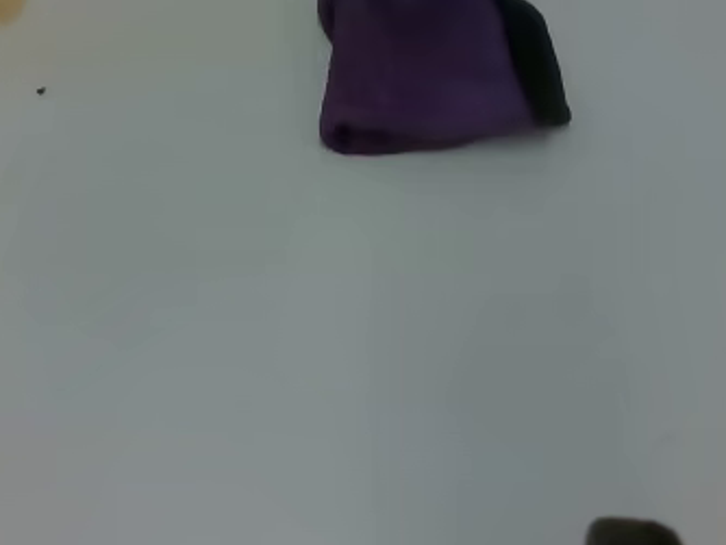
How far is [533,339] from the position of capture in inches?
21.29

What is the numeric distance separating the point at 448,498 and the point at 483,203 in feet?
0.450

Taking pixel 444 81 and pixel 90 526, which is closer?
pixel 90 526

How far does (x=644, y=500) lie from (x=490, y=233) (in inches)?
5.11

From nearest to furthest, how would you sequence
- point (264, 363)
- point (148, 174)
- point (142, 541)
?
point (142, 541)
point (264, 363)
point (148, 174)

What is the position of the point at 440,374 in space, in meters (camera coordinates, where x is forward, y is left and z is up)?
(0.531, -0.031, -0.041)

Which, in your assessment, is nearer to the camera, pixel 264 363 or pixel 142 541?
pixel 142 541

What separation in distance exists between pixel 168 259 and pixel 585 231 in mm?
178

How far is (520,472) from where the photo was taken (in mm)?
511

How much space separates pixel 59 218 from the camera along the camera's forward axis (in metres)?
0.561

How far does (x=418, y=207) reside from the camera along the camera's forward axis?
0.572 metres

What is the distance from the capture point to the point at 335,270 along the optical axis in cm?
55.4

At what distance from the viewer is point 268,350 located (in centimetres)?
53.3

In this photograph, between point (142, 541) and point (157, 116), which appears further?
point (157, 116)

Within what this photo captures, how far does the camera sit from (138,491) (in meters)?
0.500

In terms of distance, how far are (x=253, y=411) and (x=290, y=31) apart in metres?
0.197

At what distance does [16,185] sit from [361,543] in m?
0.217

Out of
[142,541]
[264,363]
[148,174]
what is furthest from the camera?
[148,174]

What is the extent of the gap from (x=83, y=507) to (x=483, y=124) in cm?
23.9

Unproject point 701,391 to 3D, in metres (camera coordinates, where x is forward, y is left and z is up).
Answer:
(0.532, -0.134, -0.047)

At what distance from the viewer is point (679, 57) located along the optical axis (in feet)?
2.041

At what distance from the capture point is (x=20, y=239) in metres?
0.555

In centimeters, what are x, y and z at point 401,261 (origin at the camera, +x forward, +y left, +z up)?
(55.8, -1.6, 0.5)
